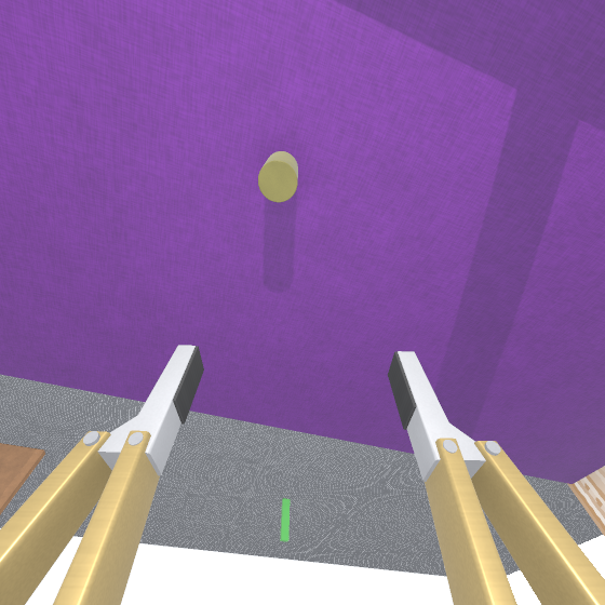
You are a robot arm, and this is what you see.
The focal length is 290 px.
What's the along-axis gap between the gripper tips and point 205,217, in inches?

11.1 in

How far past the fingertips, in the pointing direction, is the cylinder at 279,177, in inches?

8.3 in

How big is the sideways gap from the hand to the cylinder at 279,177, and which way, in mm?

left by 22 mm

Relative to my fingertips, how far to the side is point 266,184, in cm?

left by 3.5 cm

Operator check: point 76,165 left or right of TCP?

left

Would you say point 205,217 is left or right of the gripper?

left

